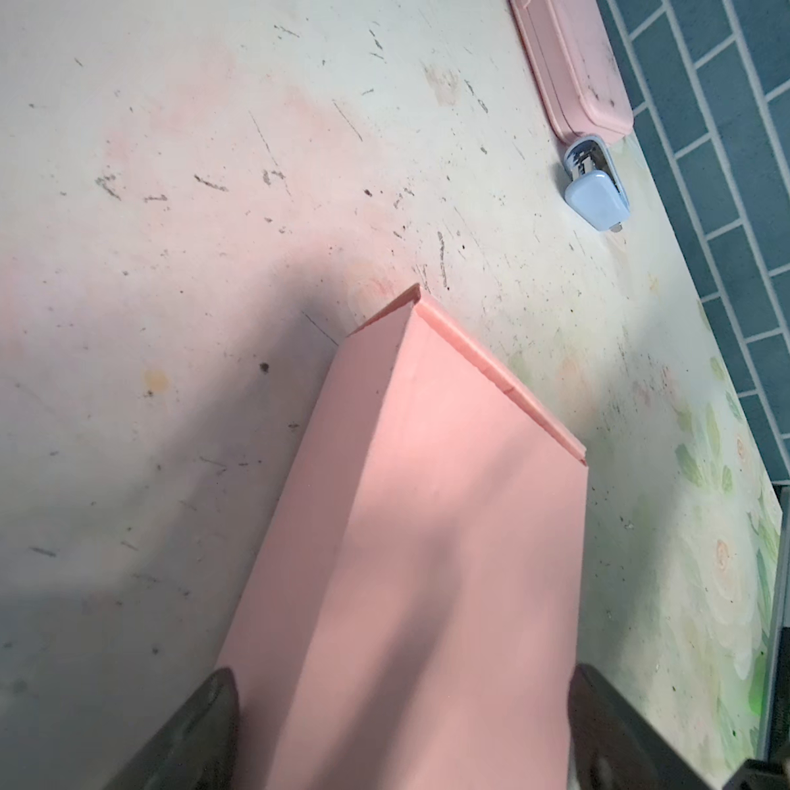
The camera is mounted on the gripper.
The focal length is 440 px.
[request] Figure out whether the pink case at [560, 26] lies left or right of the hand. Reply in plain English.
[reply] Relative to the end effector, the pink case at [560, 26] falls on the right.
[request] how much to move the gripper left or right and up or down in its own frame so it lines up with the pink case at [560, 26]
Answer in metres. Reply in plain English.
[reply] To center the pink case at [560, 26] on the tool axis, the gripper moves 0.114 m to the right and 0.183 m up.
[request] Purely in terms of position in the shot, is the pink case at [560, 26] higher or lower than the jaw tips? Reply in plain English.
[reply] The pink case at [560, 26] is higher in the shot.
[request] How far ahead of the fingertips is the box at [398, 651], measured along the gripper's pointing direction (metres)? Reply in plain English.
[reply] The approach-axis offset between the TCP and the box at [398, 651] is 0.012 m.
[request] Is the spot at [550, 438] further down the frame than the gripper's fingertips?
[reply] No.
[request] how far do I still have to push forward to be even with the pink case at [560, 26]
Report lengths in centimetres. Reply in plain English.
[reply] Along the gripper's pointing direction, the pink case at [560, 26] lies ahead of the fingertips by 32.3 cm.
